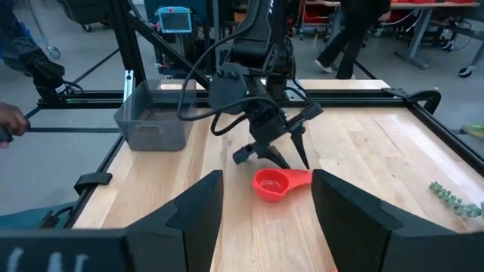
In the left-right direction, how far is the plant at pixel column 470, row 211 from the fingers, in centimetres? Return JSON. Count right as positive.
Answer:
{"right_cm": 34.4}
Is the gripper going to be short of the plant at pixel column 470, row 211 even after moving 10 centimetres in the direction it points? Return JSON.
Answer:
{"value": true}
